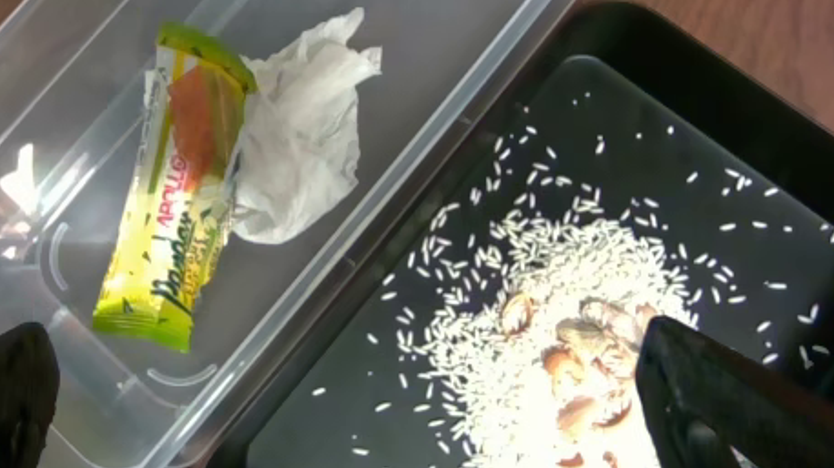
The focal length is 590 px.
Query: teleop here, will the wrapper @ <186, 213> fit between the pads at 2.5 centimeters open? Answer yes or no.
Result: No.
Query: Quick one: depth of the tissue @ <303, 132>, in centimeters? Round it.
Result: 26
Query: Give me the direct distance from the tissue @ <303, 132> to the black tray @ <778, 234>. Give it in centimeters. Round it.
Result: 21
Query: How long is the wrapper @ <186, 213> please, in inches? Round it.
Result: 5
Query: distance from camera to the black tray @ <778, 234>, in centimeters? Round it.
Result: 26
